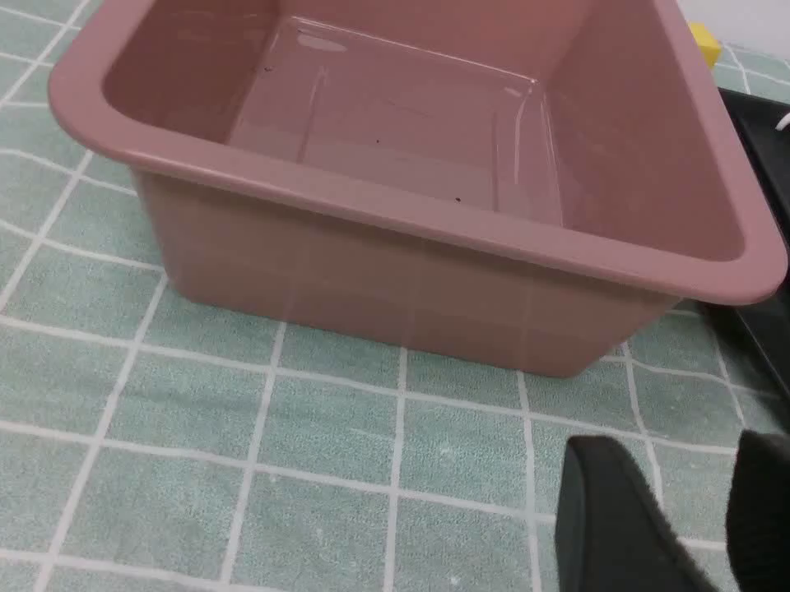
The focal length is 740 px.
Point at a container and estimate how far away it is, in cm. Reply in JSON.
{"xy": [389, 197], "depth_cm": 20.1}
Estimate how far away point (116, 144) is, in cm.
19.0
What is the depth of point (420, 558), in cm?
22.8
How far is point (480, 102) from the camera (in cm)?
42.0
